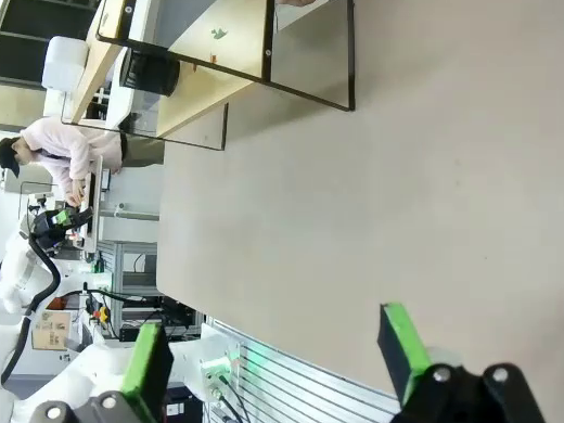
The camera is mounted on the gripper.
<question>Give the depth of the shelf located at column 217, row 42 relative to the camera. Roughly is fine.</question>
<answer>roughly 568 mm</answer>
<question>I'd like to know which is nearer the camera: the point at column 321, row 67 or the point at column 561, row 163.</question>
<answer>the point at column 561, row 163</answer>
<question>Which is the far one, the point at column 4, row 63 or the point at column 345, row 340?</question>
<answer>the point at column 4, row 63</answer>
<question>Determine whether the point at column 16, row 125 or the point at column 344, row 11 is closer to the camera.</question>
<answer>the point at column 344, row 11</answer>
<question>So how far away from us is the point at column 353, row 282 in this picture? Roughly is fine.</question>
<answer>roughly 529 mm</answer>
